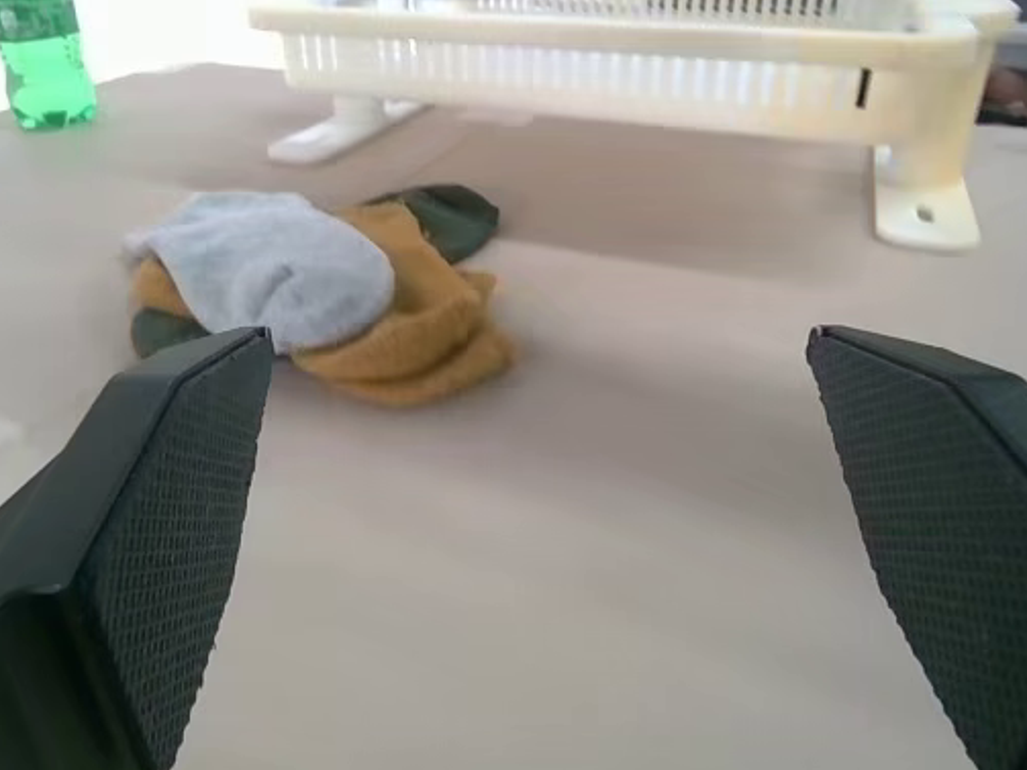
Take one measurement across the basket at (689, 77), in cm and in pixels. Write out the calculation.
True size ≈ 40.7 cm
Edge pixels: (254, 18), (973, 117)
Apparent size = √((973 - 254)² + (117 - 18)²) = 726 px
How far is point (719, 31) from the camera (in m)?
0.369
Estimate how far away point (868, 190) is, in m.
0.472
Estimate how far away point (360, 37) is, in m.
0.457
